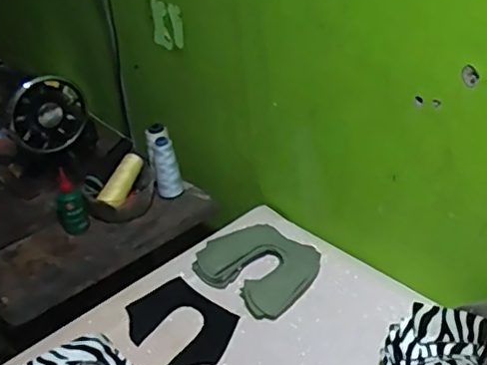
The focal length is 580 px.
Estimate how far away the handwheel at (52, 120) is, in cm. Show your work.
Opposite edges: (6, 115), (88, 115)
Actual size: about 14.2 cm
Apparent size = 88 - 6 = 82 px
Distance = focal length * actual size / apparent size = 580 * 14.2 / 82 = 100.4 cm
